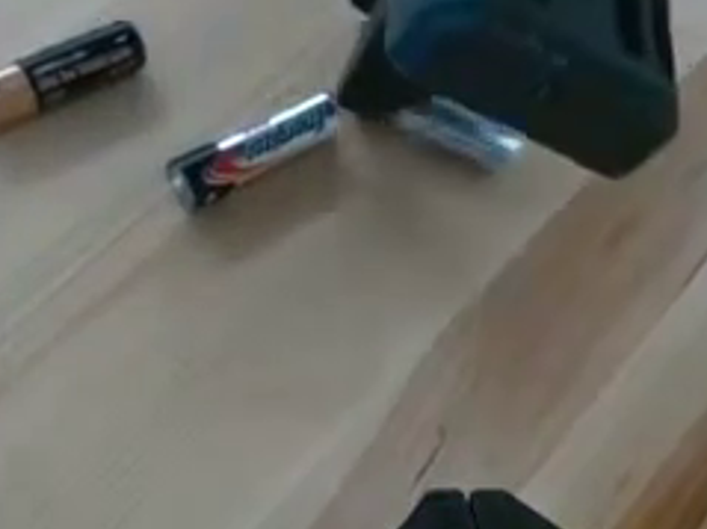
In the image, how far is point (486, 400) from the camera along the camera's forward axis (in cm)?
25.5

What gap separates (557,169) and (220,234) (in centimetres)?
10.6

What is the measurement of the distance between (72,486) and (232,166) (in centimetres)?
9.2

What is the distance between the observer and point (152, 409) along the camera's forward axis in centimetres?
23.4

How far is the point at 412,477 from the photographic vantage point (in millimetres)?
241

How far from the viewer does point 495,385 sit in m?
0.258

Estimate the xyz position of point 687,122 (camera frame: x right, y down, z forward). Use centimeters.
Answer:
(11.0, -4.6, 31.7)

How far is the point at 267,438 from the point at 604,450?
93 mm

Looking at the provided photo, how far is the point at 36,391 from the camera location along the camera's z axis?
23.0 cm

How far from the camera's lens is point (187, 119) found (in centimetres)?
27.4

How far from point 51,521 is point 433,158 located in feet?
0.483

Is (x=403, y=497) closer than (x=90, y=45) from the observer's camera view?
Yes

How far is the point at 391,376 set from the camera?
9.94 inches

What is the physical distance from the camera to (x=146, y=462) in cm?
22.8

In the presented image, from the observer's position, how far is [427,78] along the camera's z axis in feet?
0.565

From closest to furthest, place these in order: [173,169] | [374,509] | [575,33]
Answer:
1. [575,33]
2. [374,509]
3. [173,169]

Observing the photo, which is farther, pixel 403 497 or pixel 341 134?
pixel 341 134

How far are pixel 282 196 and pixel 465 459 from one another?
0.288 ft

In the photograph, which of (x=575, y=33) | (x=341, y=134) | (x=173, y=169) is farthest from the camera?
(x=341, y=134)

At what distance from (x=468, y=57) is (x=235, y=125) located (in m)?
0.120

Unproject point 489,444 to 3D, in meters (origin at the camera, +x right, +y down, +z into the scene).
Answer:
(0.036, 0.048, 0.250)

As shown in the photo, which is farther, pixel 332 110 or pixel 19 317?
pixel 332 110

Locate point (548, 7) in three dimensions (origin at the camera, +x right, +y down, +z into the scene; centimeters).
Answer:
(3.3, -4.3, 16.7)
